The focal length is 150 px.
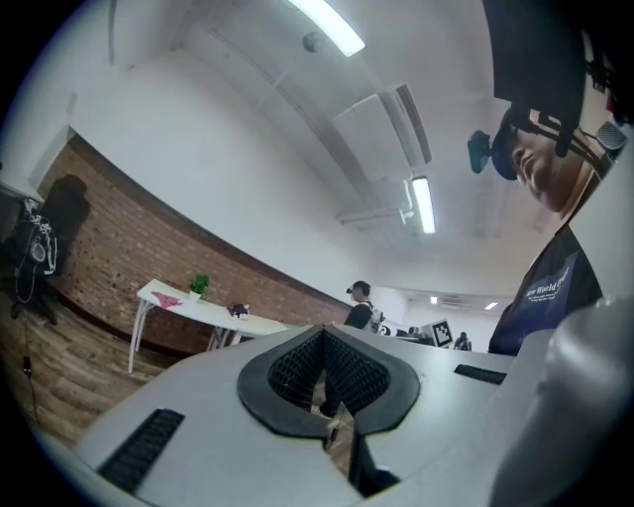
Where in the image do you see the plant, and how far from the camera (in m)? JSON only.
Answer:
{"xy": [199, 286], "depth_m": 1.148}

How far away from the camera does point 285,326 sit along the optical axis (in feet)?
6.52

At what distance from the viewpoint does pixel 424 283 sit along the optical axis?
3038mm

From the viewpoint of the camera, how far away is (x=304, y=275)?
2229 millimetres

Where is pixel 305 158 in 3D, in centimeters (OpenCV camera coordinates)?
(-22.7, -150.1, 215.1)

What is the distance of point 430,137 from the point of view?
1.42m

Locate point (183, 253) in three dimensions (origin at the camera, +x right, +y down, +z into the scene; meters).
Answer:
(-1.400, 0.010, 1.232)

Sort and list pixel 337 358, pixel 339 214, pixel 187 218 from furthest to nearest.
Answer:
1. pixel 339 214
2. pixel 187 218
3. pixel 337 358

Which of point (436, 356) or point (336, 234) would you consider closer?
point (436, 356)

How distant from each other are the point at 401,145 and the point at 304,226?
161.6 centimetres

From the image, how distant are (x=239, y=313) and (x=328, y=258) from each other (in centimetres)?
165.8

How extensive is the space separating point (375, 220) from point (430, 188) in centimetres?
112.8

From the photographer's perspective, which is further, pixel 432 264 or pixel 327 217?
pixel 432 264

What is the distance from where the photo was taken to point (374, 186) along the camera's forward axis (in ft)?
7.53

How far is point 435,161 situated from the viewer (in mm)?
1685

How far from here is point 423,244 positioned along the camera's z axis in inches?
128.46

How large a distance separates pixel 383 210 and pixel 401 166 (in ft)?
2.66

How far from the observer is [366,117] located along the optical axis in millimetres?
1096
